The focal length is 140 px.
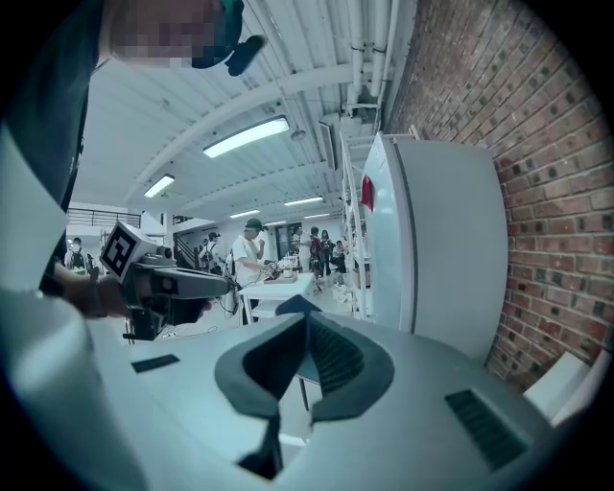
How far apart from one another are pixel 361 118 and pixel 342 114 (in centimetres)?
29.6

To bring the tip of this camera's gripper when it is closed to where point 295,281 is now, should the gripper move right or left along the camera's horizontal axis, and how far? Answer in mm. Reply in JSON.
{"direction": "left", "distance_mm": 110}

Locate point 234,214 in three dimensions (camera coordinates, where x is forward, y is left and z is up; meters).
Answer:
(4.336, 2.294, 0.983)

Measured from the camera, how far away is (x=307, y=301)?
3.409 feet

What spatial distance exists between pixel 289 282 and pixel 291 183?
9.638 feet

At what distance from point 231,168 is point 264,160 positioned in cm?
71.6

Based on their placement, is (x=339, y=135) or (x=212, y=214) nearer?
(x=339, y=135)

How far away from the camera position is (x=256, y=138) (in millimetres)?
1461

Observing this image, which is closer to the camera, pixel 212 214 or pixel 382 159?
pixel 382 159

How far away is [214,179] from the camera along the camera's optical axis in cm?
288.8

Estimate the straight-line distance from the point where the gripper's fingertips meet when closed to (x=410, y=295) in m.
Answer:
0.45

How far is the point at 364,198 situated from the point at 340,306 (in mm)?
2221

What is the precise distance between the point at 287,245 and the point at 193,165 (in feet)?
10.59

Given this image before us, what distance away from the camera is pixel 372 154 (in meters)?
0.49

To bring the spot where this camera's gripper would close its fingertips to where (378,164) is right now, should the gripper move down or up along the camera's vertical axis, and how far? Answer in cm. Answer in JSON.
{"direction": "up", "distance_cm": 34.6}

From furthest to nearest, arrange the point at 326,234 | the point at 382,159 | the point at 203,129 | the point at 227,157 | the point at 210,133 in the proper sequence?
the point at 326,234 > the point at 227,157 > the point at 210,133 > the point at 203,129 > the point at 382,159

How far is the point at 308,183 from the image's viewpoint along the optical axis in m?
3.68

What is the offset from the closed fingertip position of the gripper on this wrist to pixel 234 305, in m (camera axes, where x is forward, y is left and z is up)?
(1.437, 0.838, -0.665)

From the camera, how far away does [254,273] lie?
1493 millimetres

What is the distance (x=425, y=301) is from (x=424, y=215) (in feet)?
0.91

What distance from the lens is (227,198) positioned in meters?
3.84

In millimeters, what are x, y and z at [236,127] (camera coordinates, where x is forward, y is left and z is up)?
(1581, 971, 1650)

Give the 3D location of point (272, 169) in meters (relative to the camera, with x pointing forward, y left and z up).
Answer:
(2.951, 0.729, 1.674)

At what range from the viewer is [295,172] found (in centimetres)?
307.1

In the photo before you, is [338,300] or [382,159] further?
[338,300]

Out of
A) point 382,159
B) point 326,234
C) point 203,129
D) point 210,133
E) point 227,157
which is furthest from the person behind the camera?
point 326,234

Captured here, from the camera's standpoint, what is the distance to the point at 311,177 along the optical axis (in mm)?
3411
